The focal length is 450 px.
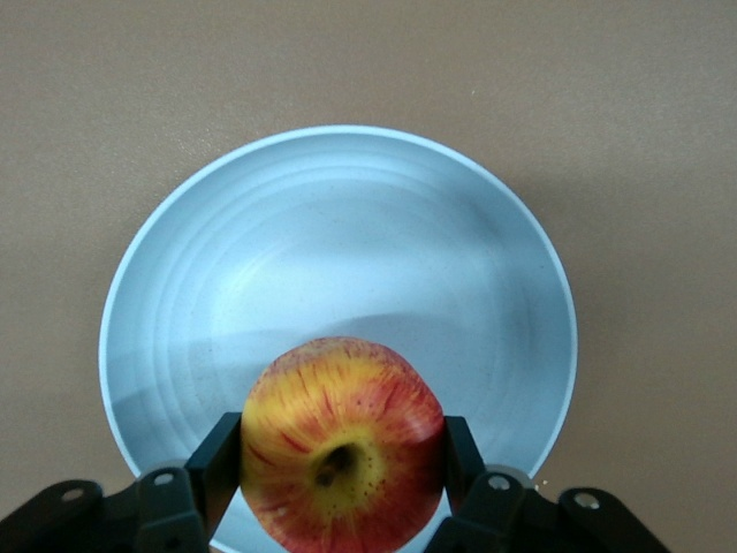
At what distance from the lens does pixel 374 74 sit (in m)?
0.191

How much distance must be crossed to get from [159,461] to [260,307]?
0.081 m

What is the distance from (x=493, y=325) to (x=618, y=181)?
0.091 m

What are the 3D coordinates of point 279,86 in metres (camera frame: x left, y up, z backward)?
(0.039, 0.083, -0.189)

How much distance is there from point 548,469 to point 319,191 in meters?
0.188

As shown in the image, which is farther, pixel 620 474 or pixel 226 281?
pixel 620 474

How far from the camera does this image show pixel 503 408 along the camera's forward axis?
21.3 cm

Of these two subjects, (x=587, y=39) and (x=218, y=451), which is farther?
(x=587, y=39)

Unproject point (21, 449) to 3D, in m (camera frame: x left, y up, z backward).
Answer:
(0.166, -0.080, -0.210)

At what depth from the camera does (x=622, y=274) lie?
220 millimetres

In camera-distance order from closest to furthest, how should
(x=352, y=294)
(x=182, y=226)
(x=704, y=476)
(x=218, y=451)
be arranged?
(x=218, y=451) < (x=182, y=226) < (x=352, y=294) < (x=704, y=476)

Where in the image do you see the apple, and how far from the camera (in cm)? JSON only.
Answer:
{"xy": [343, 444], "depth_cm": 13.8}

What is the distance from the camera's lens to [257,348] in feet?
0.673

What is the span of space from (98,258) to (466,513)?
183 mm

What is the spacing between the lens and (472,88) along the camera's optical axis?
19.6 cm

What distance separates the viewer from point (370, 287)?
204mm

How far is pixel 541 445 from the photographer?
20.4 cm

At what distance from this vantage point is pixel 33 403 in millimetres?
206
